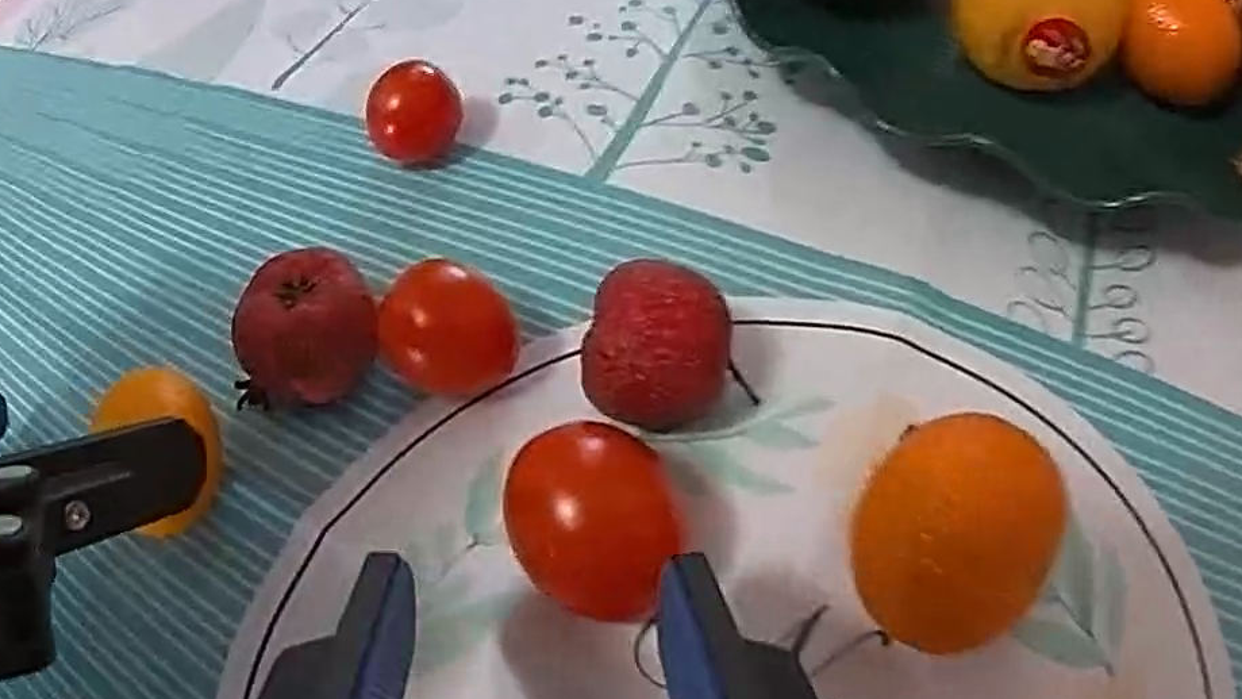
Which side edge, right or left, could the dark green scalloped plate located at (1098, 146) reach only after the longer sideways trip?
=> Left
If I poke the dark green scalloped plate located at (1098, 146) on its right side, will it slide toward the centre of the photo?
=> Yes
